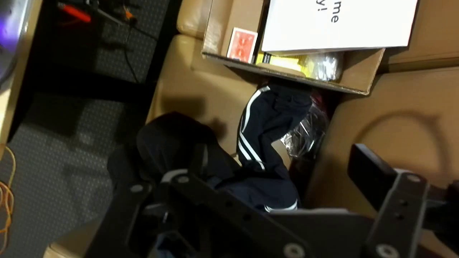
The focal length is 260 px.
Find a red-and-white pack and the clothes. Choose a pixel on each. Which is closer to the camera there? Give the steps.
Red-and-white pack: pixel (242, 44), depth ~ 70.7 cm
Clothes: pixel (265, 188), depth ~ 51.4 cm
Comparison: 51.4 < 70.7
Closer to the camera: clothes
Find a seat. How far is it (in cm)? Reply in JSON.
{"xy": [211, 82], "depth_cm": 74.9}
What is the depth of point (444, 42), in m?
0.382
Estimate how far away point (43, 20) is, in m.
0.557
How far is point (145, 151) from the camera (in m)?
0.613
